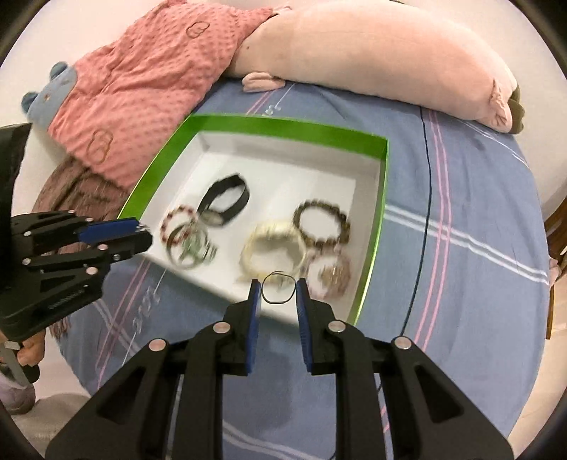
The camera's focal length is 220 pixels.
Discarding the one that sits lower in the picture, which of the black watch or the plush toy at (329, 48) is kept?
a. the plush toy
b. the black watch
a. the plush toy
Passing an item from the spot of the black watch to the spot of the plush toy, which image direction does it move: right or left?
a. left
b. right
b. right
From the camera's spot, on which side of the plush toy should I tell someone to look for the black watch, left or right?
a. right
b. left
b. left
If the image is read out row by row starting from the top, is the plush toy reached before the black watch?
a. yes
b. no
a. yes
